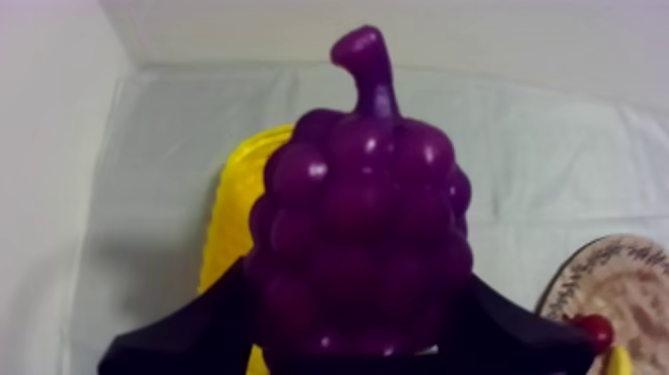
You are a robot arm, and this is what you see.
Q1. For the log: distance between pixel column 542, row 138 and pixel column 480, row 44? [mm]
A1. 155 millimetres

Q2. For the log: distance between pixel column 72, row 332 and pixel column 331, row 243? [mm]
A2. 465 millimetres

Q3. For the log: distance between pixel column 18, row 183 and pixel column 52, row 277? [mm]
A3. 129 millimetres

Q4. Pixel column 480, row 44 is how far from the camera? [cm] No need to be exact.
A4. 47 centimetres

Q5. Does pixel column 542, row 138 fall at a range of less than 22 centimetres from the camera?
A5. No

